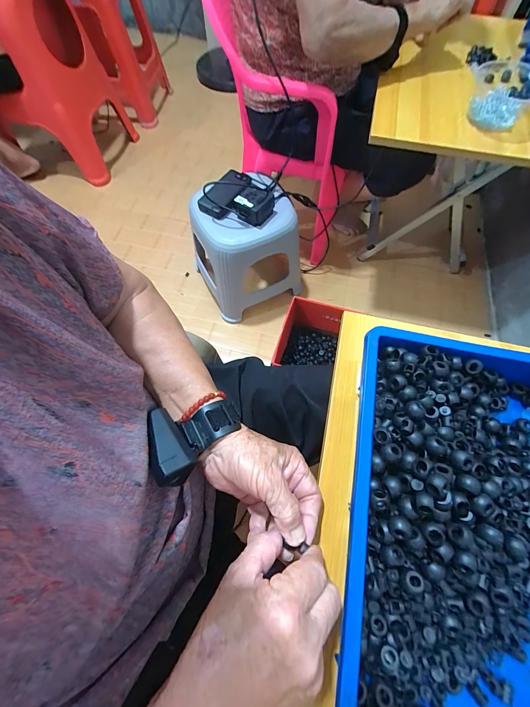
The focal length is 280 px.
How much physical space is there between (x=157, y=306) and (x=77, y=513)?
0.671ft

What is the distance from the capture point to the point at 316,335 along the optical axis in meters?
0.85

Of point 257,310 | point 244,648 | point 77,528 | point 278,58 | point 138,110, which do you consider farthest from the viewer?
point 138,110

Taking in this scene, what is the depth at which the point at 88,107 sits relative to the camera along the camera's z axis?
1066 millimetres

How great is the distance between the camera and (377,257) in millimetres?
1054

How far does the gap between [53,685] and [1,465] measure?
6.91 inches

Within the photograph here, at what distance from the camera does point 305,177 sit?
2.739 feet

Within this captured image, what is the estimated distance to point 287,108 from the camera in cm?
68.1

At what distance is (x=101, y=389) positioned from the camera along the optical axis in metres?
0.22

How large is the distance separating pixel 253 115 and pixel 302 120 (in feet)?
0.54

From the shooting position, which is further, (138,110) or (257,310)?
(138,110)

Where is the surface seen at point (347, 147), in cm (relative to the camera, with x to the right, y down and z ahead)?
(25.7, -64.4, 87.0)

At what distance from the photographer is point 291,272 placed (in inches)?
34.89

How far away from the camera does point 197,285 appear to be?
103.7 centimetres

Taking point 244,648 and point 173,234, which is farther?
point 173,234

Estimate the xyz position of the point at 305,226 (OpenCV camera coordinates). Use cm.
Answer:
(16.7, -53.1, 115.9)

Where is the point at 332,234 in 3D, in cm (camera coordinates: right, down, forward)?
(26.9, -47.4, 110.4)

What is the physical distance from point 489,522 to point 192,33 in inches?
106.49

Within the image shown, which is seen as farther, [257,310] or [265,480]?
[257,310]

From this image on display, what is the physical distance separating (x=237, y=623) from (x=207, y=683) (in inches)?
1.28

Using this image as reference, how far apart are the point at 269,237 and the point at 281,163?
27.1 cm

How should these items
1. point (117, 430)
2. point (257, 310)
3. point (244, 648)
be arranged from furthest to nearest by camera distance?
point (257, 310), point (117, 430), point (244, 648)

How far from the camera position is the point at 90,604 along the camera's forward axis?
205 mm
